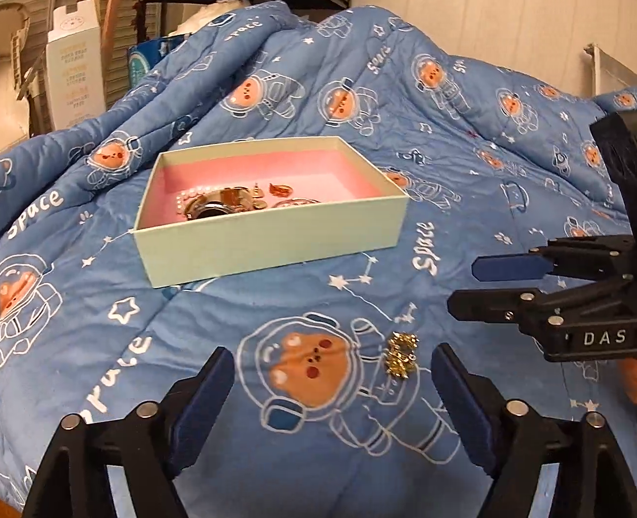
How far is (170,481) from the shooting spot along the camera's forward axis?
0.05 m

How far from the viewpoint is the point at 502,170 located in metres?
0.45

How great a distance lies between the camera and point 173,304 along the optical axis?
0.588 ft

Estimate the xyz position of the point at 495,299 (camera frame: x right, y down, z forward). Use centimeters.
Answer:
(9.0, 2.0, 13.4)

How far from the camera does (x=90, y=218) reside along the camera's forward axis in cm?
23.8

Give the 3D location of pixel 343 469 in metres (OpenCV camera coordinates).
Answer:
(0.010, 0.092, 0.108)

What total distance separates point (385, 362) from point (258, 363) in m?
0.07

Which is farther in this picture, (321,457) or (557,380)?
(557,380)

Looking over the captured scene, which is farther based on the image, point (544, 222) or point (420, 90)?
point (420, 90)

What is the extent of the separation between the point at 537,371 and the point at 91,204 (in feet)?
1.41

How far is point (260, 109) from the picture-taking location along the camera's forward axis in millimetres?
370

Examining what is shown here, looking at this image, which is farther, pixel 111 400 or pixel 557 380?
pixel 557 380

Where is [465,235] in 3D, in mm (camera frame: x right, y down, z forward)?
(144, -24, 272)

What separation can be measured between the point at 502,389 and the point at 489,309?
56 millimetres

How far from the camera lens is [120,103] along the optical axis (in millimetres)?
325

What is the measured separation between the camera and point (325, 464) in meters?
0.11

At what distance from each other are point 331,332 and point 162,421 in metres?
0.12

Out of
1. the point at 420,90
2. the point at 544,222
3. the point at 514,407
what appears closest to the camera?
the point at 514,407

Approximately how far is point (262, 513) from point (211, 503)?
2.2cm

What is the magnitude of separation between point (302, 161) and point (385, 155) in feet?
0.52

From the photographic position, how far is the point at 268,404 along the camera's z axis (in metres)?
0.14

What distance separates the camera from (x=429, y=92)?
453 millimetres

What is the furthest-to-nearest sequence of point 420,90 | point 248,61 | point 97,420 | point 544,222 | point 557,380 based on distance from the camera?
1. point 420,90
2. point 248,61
3. point 544,222
4. point 557,380
5. point 97,420
